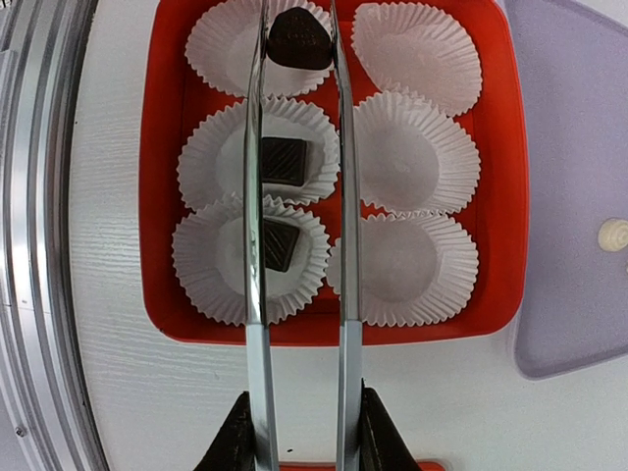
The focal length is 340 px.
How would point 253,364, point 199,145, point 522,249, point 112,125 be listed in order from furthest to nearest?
point 112,125
point 199,145
point 522,249
point 253,364

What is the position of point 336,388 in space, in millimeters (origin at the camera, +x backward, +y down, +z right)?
(-204, 99, 19)

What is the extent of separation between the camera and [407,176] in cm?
18.5

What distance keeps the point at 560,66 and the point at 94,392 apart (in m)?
0.439

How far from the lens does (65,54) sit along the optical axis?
0.178 metres

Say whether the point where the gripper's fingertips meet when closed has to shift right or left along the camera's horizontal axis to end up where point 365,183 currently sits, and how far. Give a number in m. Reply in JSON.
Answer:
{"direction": "right", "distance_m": 0.032}

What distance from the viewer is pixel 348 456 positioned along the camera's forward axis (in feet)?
0.248

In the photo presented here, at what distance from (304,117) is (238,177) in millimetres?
50

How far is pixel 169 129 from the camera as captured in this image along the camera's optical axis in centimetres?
16.6

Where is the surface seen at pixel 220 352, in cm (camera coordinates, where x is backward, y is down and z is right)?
(-20.1, 7.4, -5.5)

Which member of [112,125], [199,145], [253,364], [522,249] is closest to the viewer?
[253,364]

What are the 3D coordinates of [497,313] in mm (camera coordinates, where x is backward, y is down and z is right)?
(-152, 40, 99)

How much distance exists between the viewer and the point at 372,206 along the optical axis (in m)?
0.184

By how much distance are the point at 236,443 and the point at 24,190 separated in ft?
0.762

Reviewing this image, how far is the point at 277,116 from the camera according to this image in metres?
0.181

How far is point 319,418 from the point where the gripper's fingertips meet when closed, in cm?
13.3

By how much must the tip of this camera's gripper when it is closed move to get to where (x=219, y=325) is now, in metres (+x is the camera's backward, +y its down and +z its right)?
(-0.070, -0.007, -0.044)

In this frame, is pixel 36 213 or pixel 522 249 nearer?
pixel 522 249

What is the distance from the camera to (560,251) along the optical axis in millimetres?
198

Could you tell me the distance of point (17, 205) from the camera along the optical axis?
18.2 cm

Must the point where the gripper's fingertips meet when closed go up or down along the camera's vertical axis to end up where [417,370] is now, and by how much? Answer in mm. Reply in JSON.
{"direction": "down", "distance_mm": 37}

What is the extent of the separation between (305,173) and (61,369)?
0.745 ft

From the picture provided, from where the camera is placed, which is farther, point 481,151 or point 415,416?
point 415,416

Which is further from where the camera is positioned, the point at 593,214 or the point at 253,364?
the point at 593,214

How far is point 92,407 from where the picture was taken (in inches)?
8.03

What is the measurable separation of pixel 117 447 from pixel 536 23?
0.477 meters

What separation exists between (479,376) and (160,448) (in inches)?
9.59
